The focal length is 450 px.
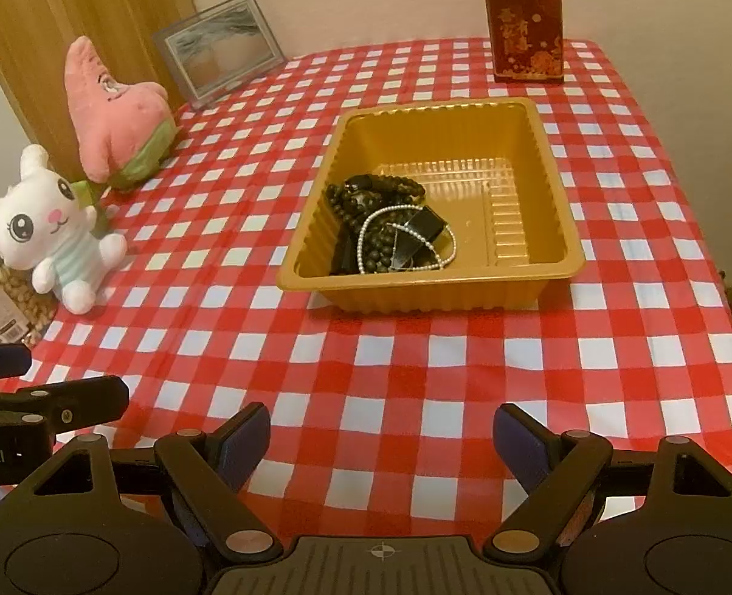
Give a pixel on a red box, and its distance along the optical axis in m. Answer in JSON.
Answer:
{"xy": [526, 30], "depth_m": 0.520}

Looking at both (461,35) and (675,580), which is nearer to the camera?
(675,580)

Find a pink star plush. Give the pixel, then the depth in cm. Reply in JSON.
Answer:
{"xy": [113, 115], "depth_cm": 52.4}

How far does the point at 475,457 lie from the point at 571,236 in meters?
0.16

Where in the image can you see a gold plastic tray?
(535, 167)

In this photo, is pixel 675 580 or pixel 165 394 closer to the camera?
pixel 675 580

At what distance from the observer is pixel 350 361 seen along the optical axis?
1.099 feet

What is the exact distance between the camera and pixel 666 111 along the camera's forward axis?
0.74 meters

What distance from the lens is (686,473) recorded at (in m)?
0.07

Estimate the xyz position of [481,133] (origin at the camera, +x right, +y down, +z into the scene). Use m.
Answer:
(0.123, -0.176, 0.456)

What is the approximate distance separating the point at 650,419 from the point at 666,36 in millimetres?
788

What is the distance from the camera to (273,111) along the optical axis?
2.204 ft

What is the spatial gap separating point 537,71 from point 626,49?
31.5 cm

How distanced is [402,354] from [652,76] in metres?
0.81

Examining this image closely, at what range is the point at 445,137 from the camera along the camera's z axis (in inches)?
18.40

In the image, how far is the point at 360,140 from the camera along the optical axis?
48.0cm

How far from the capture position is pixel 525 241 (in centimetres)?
37.5

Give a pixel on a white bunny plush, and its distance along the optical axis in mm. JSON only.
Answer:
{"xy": [52, 234], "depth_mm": 389}

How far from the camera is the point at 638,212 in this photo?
14.78 inches

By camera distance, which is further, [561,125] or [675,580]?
[561,125]

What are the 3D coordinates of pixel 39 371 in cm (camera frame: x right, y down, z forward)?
(-35.4, 7.8, 39.5)
